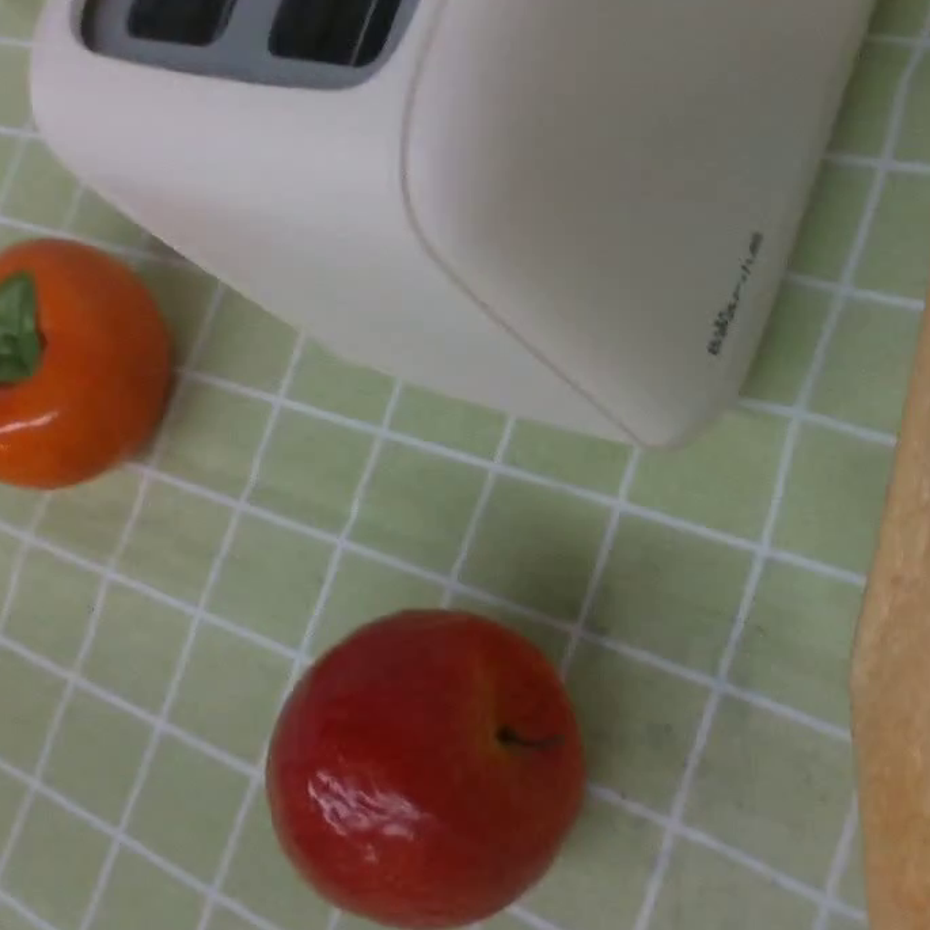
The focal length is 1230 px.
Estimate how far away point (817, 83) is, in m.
0.331
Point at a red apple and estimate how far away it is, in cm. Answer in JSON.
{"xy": [425, 767], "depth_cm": 30.0}
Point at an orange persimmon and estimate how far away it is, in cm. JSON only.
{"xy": [50, 356], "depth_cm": 42.7}
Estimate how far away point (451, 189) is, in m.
0.229
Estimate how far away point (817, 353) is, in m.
0.362
